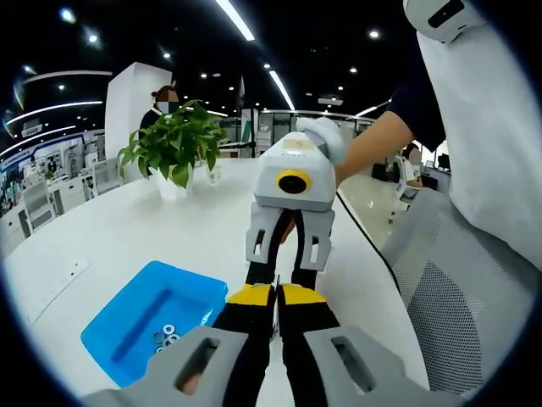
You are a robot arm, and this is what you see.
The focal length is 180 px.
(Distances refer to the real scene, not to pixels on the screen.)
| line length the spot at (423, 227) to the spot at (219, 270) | 0.362 m |
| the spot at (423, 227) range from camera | 0.238 m |
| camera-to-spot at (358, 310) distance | 0.189 m |
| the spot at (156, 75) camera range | 2.132 m |
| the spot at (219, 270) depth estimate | 0.265 m |
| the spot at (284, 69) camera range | 3.253 m |
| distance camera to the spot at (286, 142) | 0.138 m |
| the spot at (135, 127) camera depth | 2.132 m |
